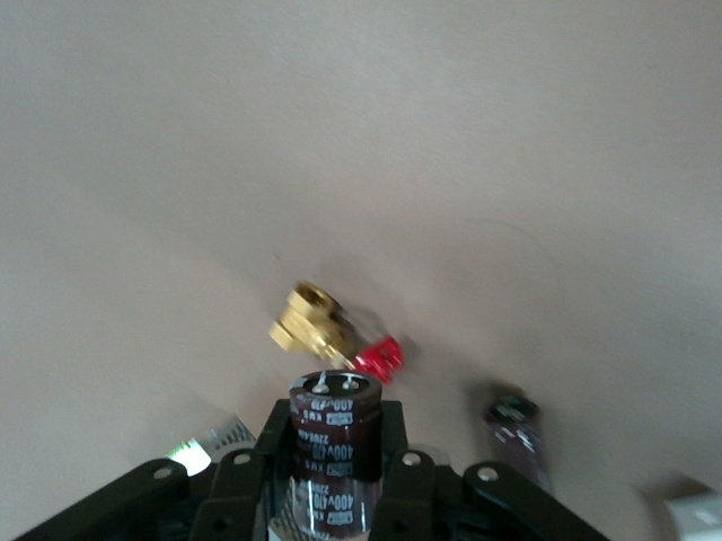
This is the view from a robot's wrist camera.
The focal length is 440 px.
the red-handled brass valve at pixel column 327, row 331 to the electrolytic capacitor at pixel column 332, row 434 straight line: 11.7 cm
camera-nearest of the red-handled brass valve at pixel column 327, row 331 and the electrolytic capacitor at pixel column 332, row 434: the electrolytic capacitor
real distance the point at column 698, row 424 to the point at column 42, row 423: 45.9 cm
relative depth the point at column 29, row 125 wrt the point at column 639, row 335: 6.9 cm
